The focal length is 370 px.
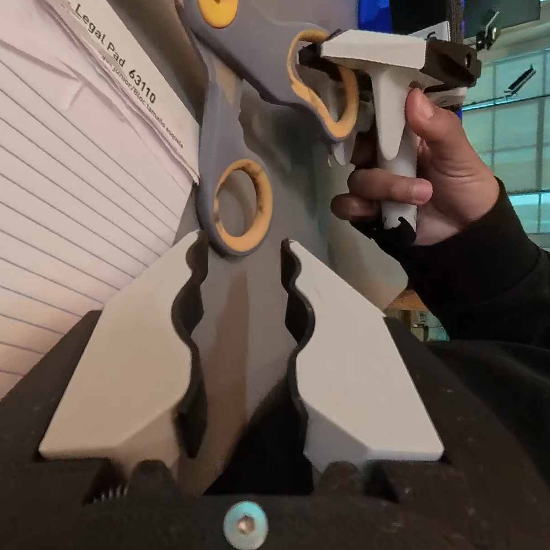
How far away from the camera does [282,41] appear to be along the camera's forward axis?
15.7 cm

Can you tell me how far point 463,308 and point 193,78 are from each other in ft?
0.91

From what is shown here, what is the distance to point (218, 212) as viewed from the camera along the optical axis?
7.03 inches

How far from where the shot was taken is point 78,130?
106mm

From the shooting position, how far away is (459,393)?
7.6 cm

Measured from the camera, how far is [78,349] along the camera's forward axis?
0.263ft

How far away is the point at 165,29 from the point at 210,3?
2.9cm

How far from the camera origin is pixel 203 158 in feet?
0.51

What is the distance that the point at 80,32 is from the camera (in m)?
0.11

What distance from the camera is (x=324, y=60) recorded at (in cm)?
18.0

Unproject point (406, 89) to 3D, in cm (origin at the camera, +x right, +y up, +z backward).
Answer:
(7.1, 10.3, -21.0)

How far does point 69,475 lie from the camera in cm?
5.8

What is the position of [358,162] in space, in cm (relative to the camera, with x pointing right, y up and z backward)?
(5.7, 7.9, -26.2)

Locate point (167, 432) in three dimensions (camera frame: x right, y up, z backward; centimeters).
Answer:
(-2.0, -2.9, -6.7)
